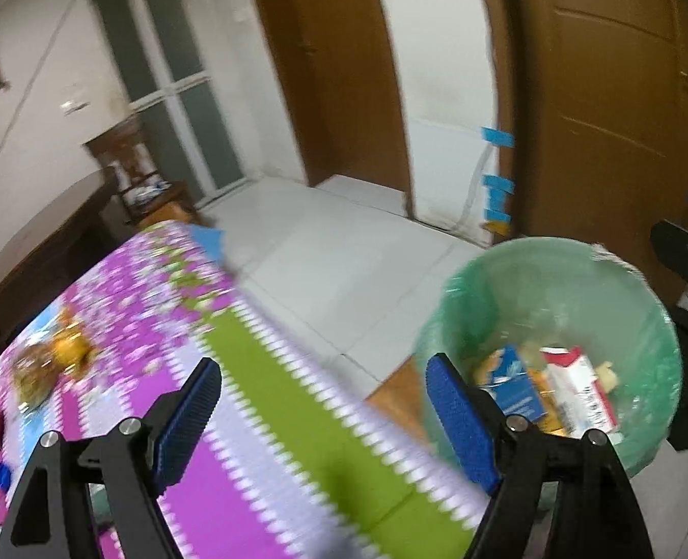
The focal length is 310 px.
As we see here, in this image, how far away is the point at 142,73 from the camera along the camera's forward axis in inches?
58.21

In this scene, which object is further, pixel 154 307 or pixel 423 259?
pixel 423 259

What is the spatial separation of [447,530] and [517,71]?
4.087 ft

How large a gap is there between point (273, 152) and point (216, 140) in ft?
1.549

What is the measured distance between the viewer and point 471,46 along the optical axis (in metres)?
0.804

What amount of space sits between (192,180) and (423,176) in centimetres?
176.0

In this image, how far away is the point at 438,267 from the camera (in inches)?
52.18

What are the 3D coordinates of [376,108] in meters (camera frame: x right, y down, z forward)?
(0.194, -0.954, 1.558)

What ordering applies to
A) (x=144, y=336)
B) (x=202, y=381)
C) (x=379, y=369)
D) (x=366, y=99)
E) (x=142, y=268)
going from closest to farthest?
(x=202, y=381), (x=144, y=336), (x=142, y=268), (x=379, y=369), (x=366, y=99)

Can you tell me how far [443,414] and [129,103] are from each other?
239.2 cm

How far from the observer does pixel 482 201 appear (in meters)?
1.214

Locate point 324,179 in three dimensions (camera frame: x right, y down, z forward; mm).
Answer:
(-137, -716, 2166)

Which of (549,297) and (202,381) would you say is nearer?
(202,381)

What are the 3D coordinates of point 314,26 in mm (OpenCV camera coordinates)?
(-143, -1498, 1390)

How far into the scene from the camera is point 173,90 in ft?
5.615

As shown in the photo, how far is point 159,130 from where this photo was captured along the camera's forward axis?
1780 millimetres

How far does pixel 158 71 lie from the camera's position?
5.100ft

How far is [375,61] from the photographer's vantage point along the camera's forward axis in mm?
1334

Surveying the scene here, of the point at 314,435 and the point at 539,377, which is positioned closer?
the point at 314,435

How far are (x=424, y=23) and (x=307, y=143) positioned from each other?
1224mm

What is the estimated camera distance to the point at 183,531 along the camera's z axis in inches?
5.09

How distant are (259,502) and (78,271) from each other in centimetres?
144.0

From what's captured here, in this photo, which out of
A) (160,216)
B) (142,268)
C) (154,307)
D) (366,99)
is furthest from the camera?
(366,99)
